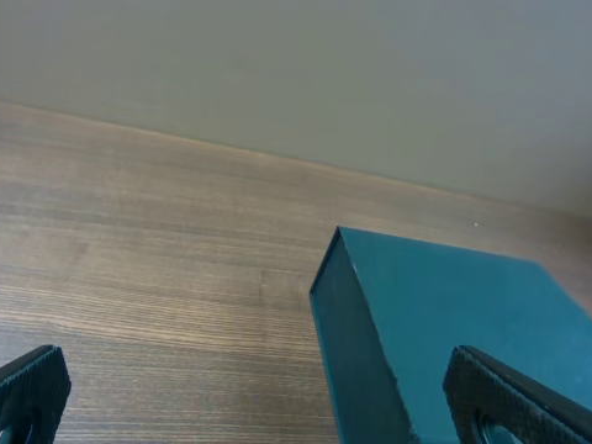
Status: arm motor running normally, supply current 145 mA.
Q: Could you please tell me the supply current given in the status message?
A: The supply current is given as 145 mA.
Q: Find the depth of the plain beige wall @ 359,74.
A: approx. 587 mm
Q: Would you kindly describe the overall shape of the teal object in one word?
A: Boxy
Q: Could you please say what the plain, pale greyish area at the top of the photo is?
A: It appears to be a wall.
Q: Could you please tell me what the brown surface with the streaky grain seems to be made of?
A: It seems to be made of wood, or a material with a wood-grain finish.
